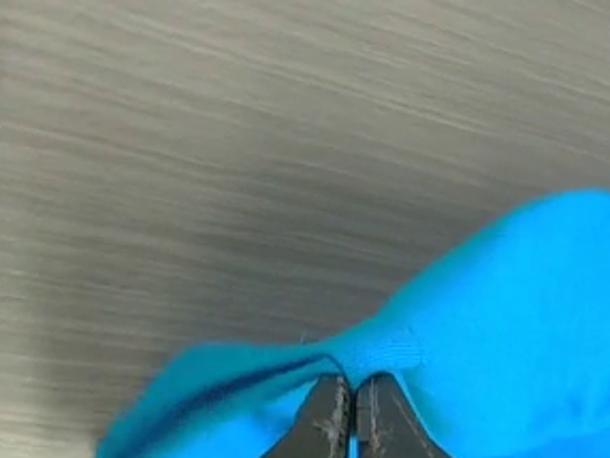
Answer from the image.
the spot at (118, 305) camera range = 0.435m
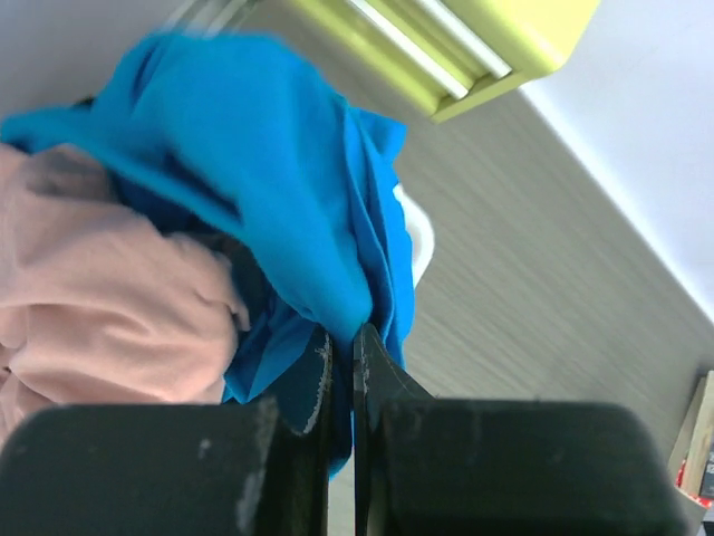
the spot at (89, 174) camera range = 0.228m
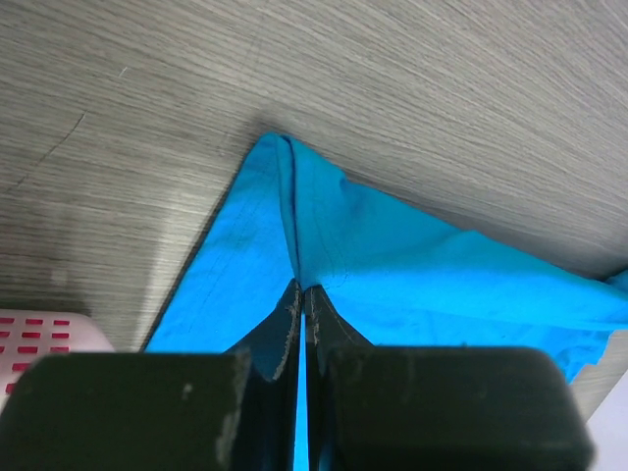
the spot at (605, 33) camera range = 0.280m
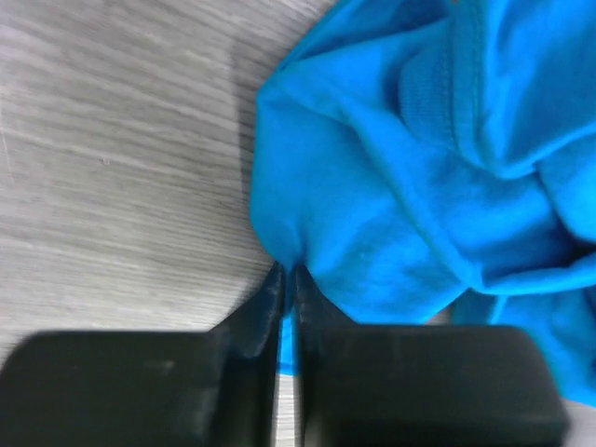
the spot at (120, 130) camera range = 0.108m
